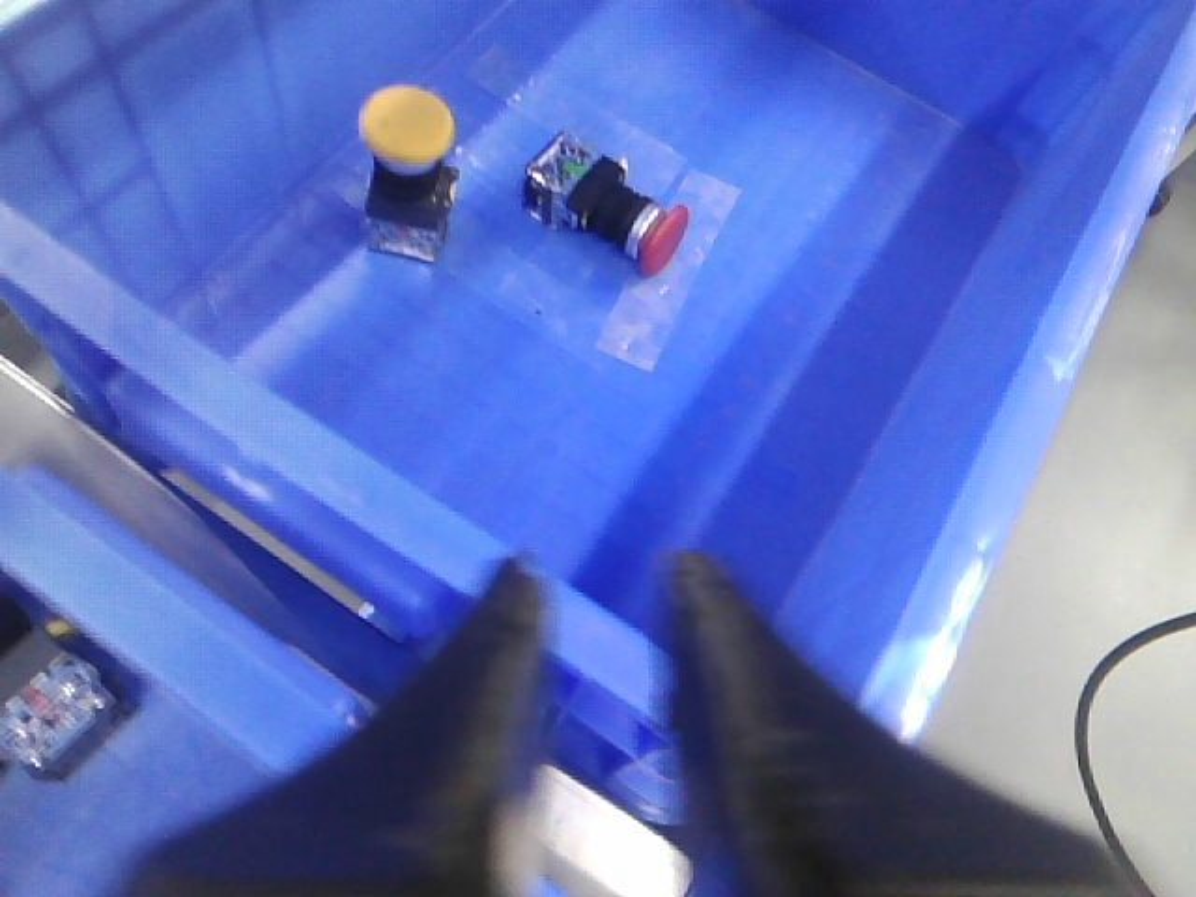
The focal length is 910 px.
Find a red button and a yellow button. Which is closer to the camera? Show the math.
Red button: pixel (658, 247), depth ≈ 44.3 cm
Yellow button: pixel (408, 129), depth ≈ 37.7 cm
Depths: 37.7 < 44.3
Closer to the camera: yellow button
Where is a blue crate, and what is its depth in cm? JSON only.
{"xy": [916, 178], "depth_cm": 51.4}
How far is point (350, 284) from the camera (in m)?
0.429
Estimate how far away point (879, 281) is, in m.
0.477
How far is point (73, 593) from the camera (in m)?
0.199
